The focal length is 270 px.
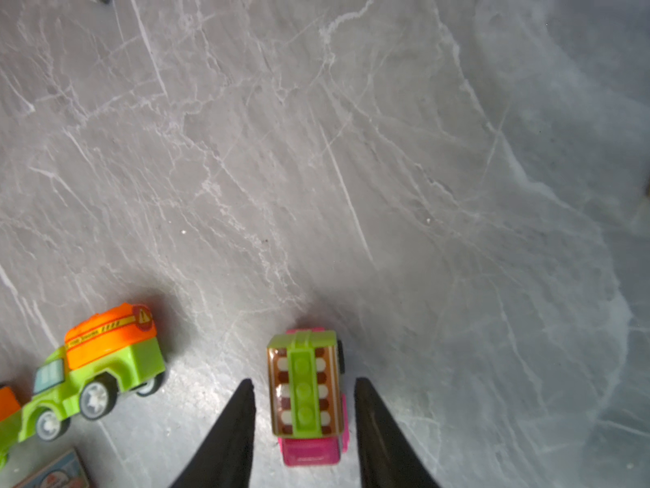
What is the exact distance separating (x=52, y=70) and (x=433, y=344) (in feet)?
0.74

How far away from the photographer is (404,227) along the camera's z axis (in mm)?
130

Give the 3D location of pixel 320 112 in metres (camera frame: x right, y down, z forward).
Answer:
(-0.003, -0.059, 0.130)

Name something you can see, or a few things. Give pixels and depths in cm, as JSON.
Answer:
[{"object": "pink truck", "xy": [306, 397], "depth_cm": 9.5}]

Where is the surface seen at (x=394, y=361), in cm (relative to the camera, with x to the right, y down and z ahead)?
(3.1, 4.9, 12.8)

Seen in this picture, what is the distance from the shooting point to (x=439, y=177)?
13.1cm

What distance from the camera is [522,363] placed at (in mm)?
129

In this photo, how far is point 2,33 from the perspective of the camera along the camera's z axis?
0.13 m

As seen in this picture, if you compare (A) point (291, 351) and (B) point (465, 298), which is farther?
(B) point (465, 298)

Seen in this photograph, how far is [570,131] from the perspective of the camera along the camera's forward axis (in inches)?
5.22

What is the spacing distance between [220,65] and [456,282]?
0.487 feet

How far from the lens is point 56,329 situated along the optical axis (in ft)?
0.41

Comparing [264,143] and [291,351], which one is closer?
[291,351]

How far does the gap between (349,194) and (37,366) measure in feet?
0.56

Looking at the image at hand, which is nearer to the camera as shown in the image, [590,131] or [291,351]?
[291,351]

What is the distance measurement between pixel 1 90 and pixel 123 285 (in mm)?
115

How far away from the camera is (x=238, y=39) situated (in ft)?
0.43

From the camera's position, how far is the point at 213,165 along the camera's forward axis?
12.8 centimetres
